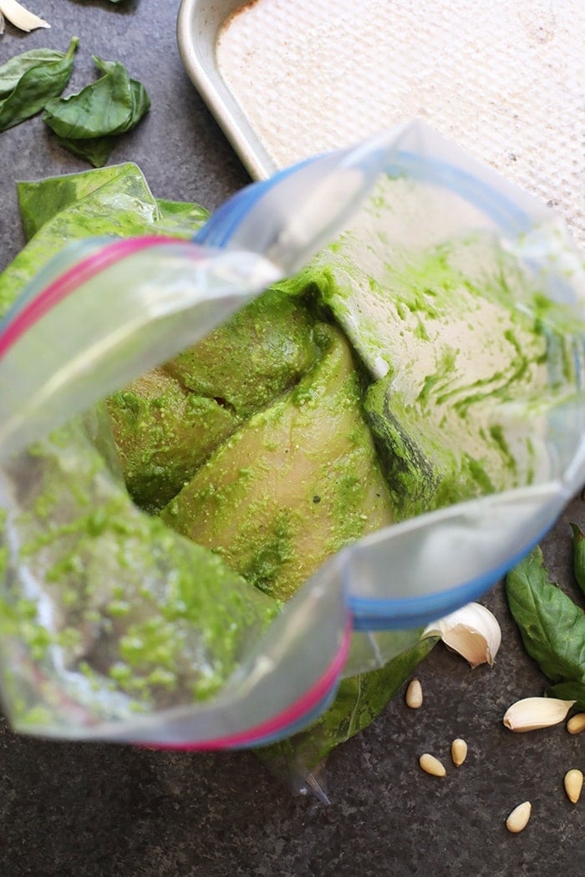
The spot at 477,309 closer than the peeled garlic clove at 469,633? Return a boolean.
True

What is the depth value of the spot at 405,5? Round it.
49 cm.

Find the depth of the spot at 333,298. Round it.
40 cm.

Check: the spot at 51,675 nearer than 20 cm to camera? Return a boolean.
False

